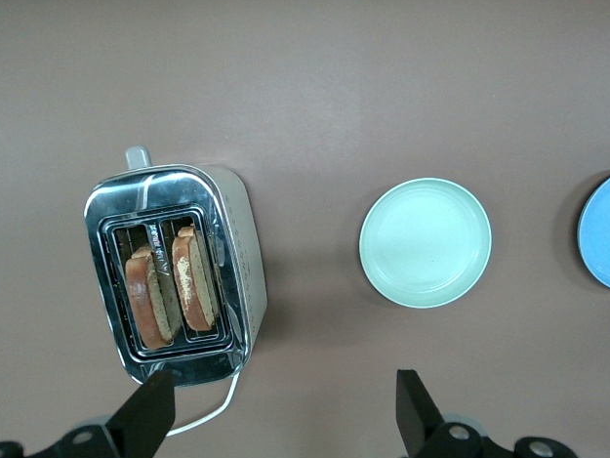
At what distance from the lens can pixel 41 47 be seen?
550mm

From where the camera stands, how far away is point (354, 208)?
0.578 m

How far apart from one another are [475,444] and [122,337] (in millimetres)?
413

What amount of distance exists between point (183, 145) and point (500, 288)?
540mm

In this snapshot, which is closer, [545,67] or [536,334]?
[545,67]

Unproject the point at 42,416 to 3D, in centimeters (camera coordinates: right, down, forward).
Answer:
(-44.5, 31.8, 63.8)

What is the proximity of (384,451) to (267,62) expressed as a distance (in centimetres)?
65.7

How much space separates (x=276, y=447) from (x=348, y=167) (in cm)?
48.7

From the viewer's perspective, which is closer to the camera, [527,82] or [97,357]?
[527,82]

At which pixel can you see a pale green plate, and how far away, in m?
[425, 242], 0.580 m

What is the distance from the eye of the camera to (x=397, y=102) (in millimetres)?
554

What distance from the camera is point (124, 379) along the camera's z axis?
62.6 centimetres

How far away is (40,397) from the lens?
633mm

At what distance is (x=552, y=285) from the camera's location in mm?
591

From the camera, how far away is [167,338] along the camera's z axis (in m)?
0.401

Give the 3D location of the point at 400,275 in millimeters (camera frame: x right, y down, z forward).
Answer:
(149, 73, 588)

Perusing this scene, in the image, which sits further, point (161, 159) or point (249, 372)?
point (249, 372)

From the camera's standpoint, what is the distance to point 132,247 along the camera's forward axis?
1.381 ft
